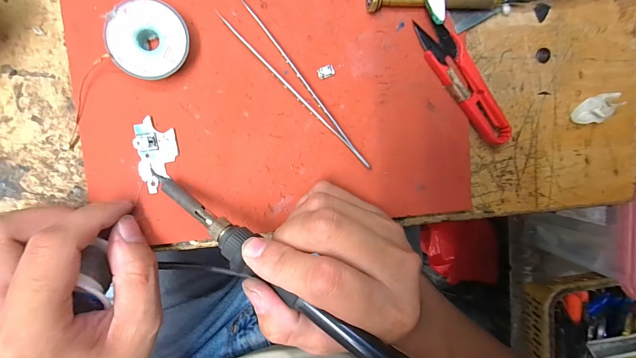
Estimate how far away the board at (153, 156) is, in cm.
19.0
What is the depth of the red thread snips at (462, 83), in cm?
20.8
